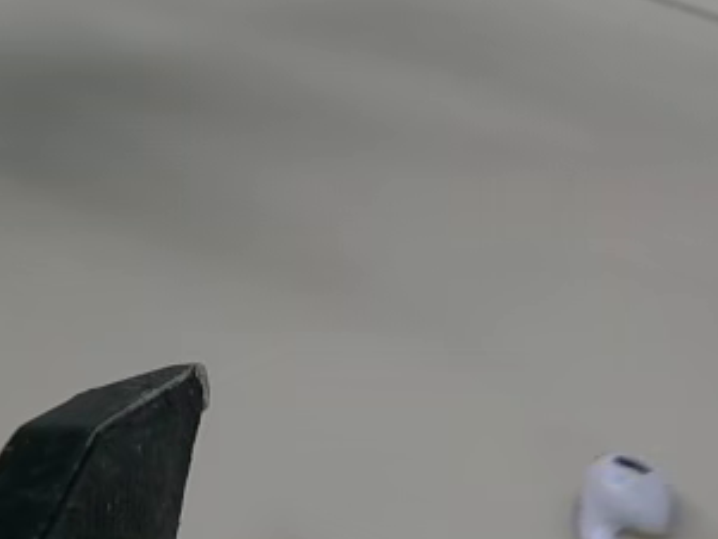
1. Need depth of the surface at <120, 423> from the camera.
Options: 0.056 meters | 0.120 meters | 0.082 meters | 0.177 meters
0.082 meters
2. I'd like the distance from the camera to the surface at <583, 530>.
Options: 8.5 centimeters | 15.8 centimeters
15.8 centimeters
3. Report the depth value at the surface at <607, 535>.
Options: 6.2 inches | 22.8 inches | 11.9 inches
6.2 inches
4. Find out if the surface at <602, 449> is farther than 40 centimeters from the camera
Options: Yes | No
No
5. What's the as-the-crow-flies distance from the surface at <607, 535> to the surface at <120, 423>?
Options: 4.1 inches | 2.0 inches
4.1 inches
